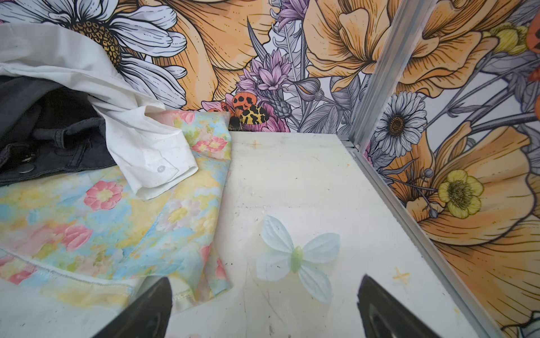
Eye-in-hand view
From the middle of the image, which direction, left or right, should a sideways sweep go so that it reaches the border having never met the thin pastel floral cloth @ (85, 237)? Right.
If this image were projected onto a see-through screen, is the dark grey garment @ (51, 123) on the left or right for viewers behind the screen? Right.
